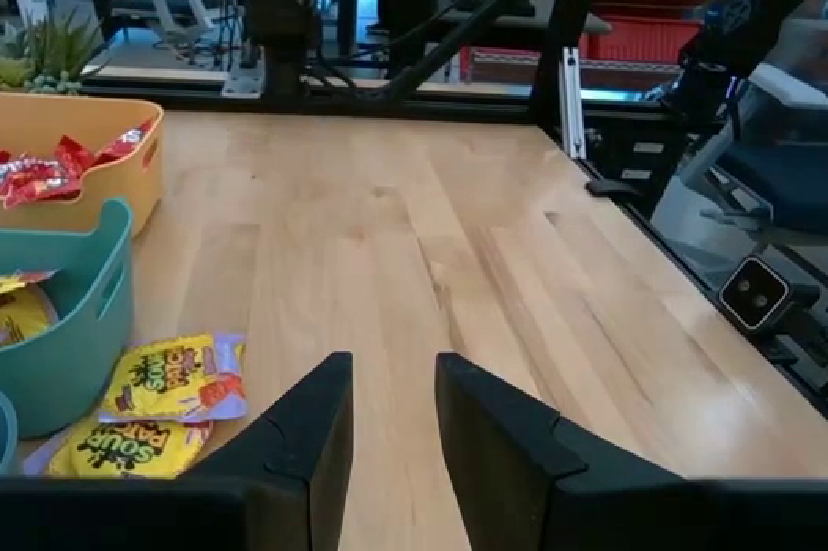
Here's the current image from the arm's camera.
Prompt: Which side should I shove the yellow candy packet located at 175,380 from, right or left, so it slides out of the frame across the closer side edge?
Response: right

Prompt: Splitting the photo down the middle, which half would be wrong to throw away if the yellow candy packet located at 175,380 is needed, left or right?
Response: left

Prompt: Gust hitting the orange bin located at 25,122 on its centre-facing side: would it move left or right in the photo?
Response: left

